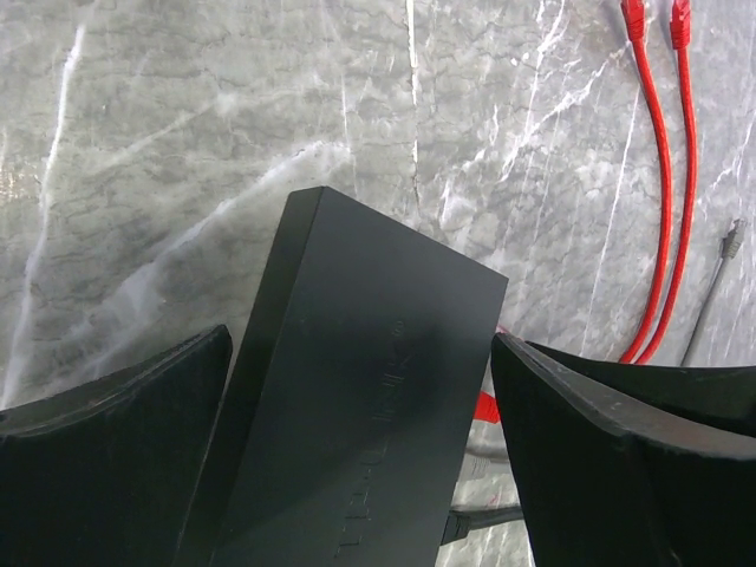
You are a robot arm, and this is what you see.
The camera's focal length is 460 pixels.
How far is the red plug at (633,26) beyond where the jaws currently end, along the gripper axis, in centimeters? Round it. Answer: Approximately 22 cm
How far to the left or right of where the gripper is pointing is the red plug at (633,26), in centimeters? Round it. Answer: 16 cm to the right
